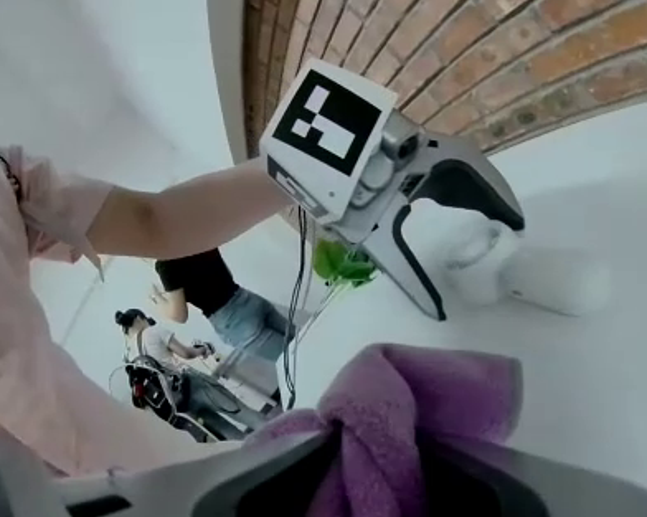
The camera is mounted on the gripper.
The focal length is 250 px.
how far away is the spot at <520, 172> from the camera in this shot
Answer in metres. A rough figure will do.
0.29
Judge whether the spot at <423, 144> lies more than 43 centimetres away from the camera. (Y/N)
N
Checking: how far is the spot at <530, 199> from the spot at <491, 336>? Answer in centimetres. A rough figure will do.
19
